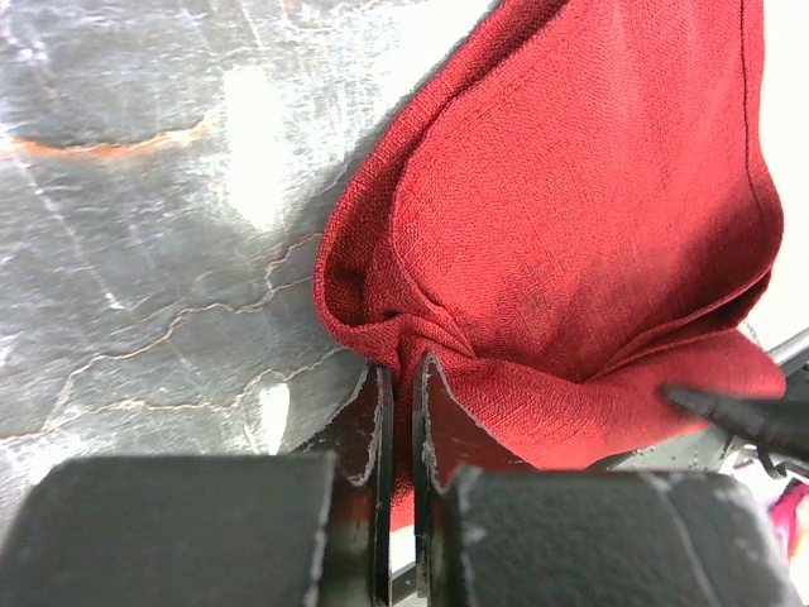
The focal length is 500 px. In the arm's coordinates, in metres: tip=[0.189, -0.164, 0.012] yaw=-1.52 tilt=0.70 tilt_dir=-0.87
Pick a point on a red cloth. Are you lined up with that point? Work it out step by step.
Red cloth: at (560, 224)
Going straight down, the gripper lands at: (394, 356)
Gap right in the image: about 0.068 m
Gap up in the image: about 0.031 m
Image right, in the arm's axes = (cos(yaw), sin(yaw)) = (cos(-1.52), sin(-1.52)) = (0.051, -0.999)
Image up, in the arm's axes = (-sin(yaw), cos(yaw)) = (0.999, 0.051)
Move = gap right * image right + gap up * image up = 0.068 * (0.051, -0.999) + 0.031 * (0.999, 0.051) = (0.034, -0.066) m
New position = tip + move = (0.189, -0.164) + (0.034, -0.066) = (0.223, -0.230) m
Length of the move = sqrt(0.034^2 + (-0.066)^2) = 0.074 m
Lined up (within 0.02 m)? 0.074 >= 0.02, so no
